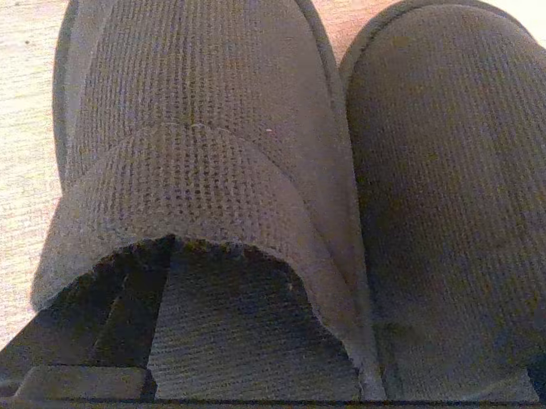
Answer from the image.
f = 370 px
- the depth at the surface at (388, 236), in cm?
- About 11.6 cm
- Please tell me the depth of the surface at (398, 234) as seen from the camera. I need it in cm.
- About 11.6 cm
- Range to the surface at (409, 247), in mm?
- About 113 mm
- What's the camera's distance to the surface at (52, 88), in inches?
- About 5.8 in
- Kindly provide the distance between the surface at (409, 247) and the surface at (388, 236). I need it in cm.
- About 0.7 cm
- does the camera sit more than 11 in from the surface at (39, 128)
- No
